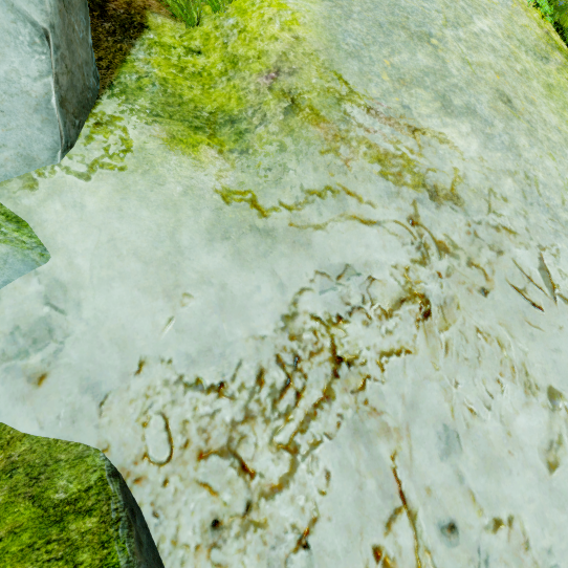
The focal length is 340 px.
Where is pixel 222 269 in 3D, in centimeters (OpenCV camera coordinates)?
(-37, -9, 207)

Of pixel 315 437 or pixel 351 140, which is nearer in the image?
pixel 315 437

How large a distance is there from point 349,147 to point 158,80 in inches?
57.1

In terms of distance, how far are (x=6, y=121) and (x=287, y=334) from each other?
1.91 m

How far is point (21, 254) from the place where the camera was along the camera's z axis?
1856mm

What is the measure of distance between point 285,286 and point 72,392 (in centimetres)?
126

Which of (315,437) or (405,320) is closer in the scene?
(315,437)

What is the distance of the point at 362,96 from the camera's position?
100 inches

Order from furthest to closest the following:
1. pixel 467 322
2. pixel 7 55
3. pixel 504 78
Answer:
pixel 504 78 → pixel 467 322 → pixel 7 55

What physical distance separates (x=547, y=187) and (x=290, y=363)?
2.57 meters

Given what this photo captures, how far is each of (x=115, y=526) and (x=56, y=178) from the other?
1838 millimetres

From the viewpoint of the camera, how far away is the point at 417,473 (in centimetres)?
195

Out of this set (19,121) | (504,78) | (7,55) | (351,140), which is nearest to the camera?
(7,55)

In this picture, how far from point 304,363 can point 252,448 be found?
53 centimetres

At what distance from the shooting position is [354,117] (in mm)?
2463

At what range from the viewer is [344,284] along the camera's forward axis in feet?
7.06

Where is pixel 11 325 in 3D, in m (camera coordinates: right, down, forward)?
(-1.42, 0.21, 1.84)

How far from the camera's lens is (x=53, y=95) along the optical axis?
6.06 ft

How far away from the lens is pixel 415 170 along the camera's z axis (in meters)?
2.40

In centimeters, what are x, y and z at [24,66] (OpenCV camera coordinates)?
(-131, -111, 172)

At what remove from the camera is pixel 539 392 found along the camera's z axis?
82.5 inches

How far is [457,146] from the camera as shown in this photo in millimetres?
2556

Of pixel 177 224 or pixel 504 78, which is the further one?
pixel 504 78
